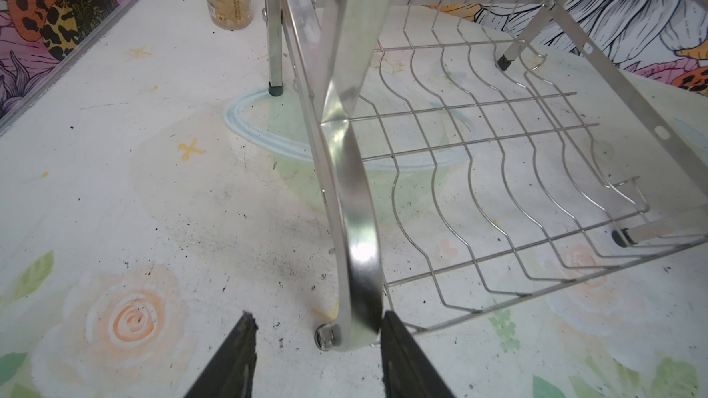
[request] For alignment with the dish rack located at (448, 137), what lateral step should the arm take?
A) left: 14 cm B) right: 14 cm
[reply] B)
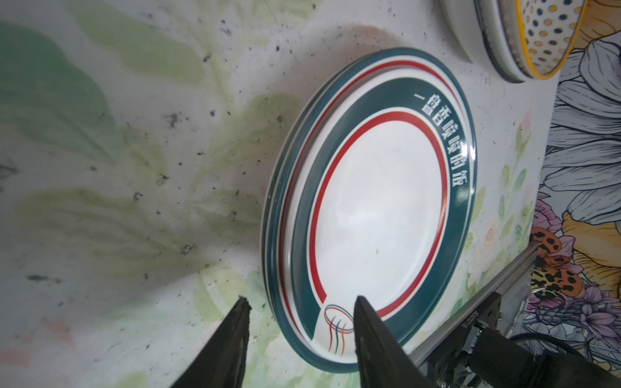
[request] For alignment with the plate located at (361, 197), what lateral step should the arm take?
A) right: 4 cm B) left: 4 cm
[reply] A)
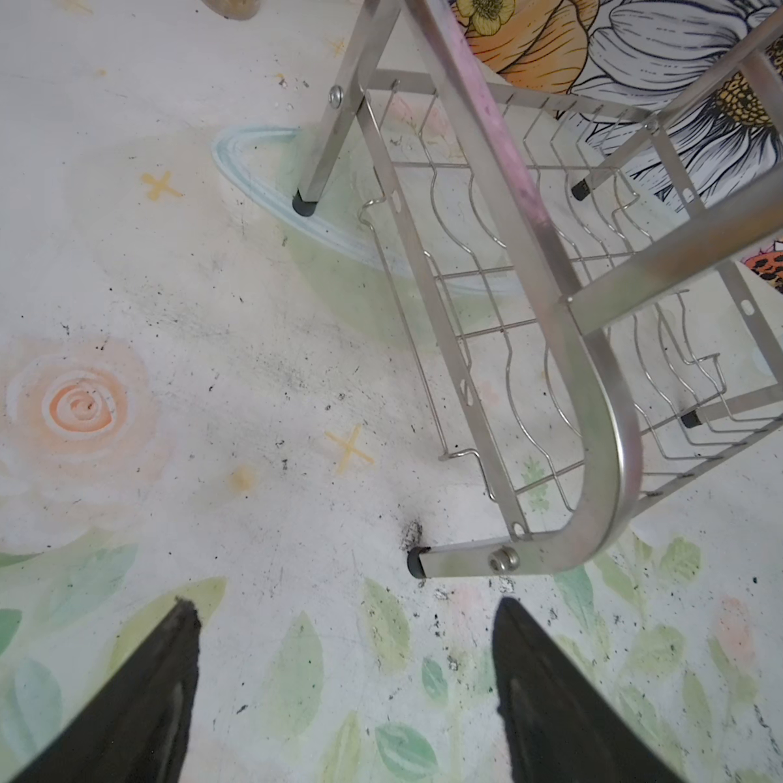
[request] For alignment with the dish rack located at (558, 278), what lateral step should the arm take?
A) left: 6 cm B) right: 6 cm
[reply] B)
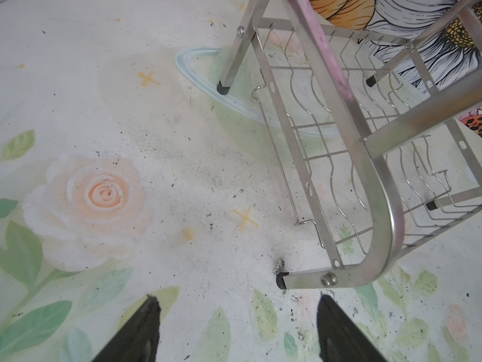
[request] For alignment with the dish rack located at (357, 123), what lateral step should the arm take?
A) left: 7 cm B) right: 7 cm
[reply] B)
